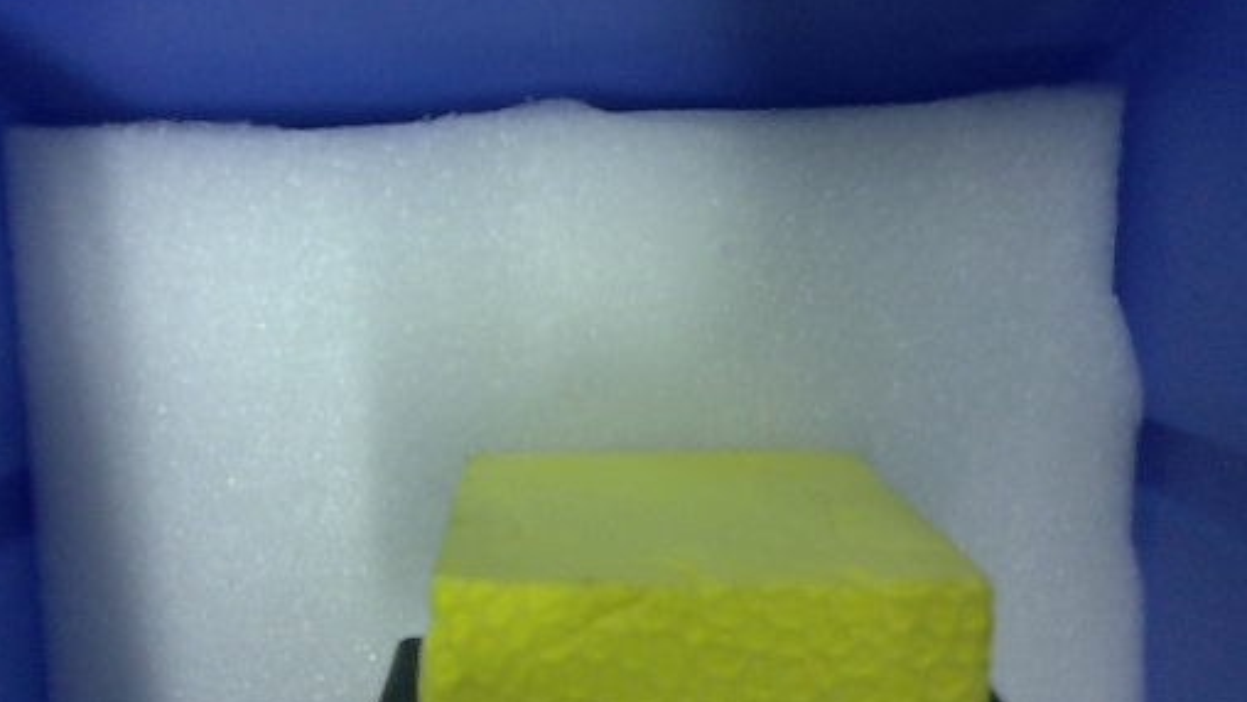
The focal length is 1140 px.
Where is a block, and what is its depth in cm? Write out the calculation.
Location: (708, 654)
Endpoints: (418, 662), (990, 662)
Size in the image = 990 - 418 = 572 px
Actual size ≈ 5.7 cm
Distance from the camera = focal length * actual size / size in the image = 1140 * 5.7 / 572 = 11.4 cm
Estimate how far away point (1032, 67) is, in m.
0.17
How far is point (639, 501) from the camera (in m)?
0.15
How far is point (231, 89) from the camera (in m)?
0.17
